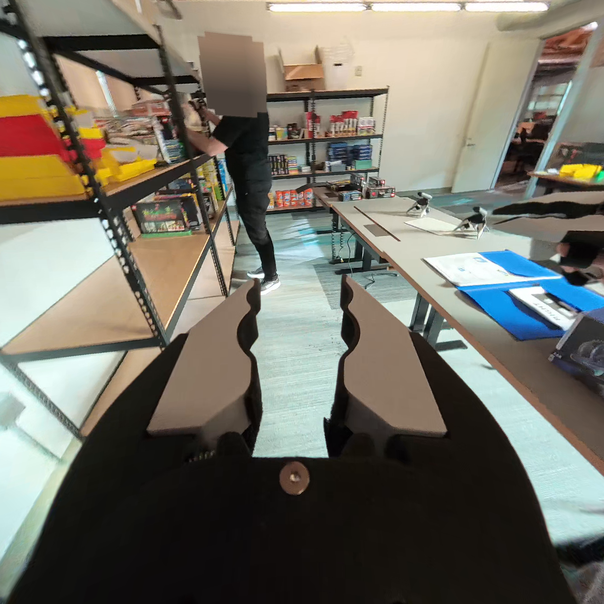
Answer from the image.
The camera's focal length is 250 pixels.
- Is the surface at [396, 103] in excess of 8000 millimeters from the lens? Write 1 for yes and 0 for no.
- 0
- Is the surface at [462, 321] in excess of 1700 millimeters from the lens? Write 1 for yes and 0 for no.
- 0
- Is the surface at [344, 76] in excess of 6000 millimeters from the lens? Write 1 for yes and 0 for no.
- 0
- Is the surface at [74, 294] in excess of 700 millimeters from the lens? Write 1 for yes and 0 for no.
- 1
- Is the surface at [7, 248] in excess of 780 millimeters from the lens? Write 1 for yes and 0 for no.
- 1
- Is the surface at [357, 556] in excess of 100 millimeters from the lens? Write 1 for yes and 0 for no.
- 0
